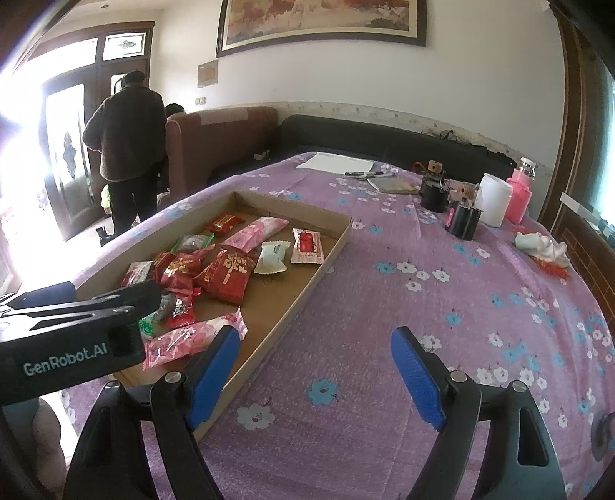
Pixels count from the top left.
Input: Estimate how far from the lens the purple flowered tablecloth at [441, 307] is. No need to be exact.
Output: about 23 centimeters
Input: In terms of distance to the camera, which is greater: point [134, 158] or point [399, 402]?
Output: point [134, 158]
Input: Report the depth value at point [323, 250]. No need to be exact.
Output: about 29 centimeters
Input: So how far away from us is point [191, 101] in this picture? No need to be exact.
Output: about 195 centimeters
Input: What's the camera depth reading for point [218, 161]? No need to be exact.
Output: about 134 centimeters
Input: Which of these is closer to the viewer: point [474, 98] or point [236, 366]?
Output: point [236, 366]
